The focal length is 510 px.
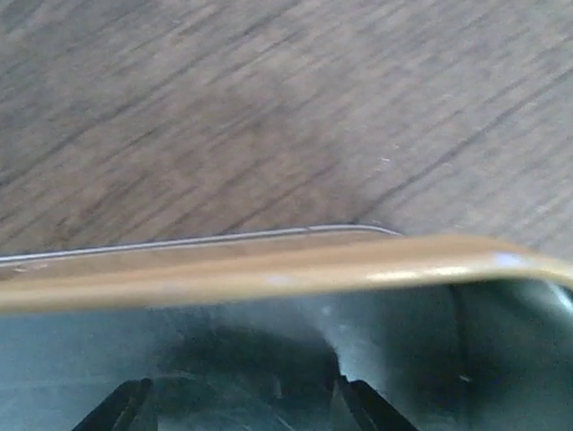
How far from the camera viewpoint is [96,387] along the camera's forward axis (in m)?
0.100

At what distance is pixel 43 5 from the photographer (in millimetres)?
99

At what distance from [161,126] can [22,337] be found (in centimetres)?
5.2

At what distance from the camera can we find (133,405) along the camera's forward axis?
7.9 cm

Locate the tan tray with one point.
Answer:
(212, 278)

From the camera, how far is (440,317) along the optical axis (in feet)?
0.351

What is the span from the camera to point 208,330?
0.334 feet

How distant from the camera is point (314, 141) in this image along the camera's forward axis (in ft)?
0.345

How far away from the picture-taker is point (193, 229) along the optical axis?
0.336 ft

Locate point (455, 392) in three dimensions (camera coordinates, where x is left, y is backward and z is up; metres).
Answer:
(-0.035, -0.108, -0.037)

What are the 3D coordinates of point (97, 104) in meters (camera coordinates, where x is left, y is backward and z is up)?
(0.039, -0.100, 0.023)

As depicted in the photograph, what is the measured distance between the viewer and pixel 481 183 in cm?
10.9

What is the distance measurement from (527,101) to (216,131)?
6.5 centimetres

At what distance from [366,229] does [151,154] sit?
0.047m

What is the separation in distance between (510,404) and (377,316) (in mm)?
31
